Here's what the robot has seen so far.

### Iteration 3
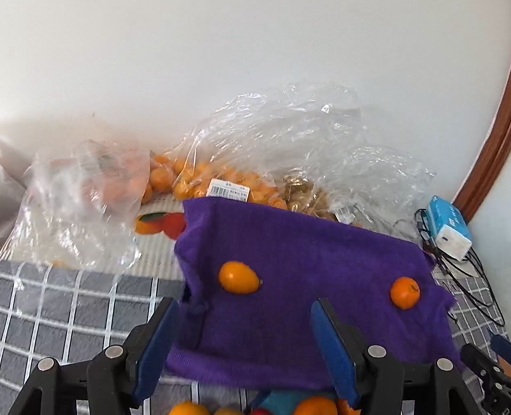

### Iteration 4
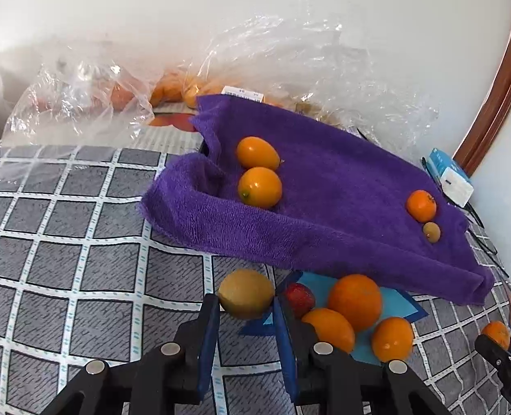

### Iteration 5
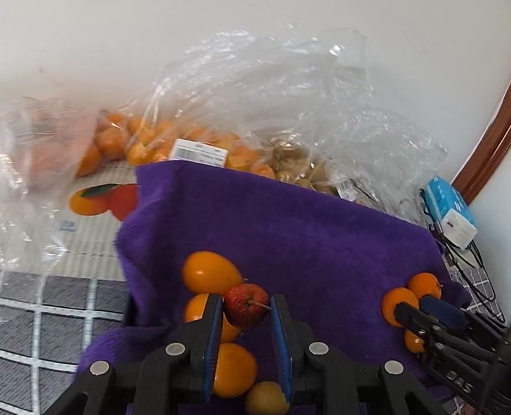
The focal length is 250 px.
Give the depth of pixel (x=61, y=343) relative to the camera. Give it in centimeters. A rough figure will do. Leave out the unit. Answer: 11
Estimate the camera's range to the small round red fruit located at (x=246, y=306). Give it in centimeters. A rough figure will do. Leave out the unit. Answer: 11
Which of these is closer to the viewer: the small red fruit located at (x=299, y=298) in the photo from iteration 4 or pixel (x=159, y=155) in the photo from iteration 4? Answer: small red fruit located at (x=299, y=298) in the photo from iteration 4
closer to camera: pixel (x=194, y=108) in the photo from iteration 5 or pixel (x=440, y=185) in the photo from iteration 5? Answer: pixel (x=194, y=108) in the photo from iteration 5
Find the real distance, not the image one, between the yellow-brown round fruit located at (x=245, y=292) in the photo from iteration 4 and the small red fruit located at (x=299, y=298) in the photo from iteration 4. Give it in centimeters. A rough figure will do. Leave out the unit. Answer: 4
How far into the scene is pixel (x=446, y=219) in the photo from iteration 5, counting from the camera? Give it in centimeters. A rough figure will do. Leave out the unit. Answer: 36
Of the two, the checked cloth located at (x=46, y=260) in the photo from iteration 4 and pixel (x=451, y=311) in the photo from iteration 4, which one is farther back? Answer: pixel (x=451, y=311) in the photo from iteration 4
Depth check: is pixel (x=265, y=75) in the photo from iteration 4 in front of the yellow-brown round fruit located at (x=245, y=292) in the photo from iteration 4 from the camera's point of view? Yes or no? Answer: No
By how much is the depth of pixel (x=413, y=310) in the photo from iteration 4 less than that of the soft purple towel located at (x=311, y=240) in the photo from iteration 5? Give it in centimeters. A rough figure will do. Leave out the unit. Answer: 7
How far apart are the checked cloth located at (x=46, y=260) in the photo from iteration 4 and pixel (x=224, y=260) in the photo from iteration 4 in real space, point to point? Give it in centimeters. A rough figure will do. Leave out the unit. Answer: 12
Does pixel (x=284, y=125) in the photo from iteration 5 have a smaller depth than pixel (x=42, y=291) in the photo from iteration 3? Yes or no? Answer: No
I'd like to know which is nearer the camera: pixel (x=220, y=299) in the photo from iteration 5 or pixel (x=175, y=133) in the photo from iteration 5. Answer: pixel (x=220, y=299) in the photo from iteration 5
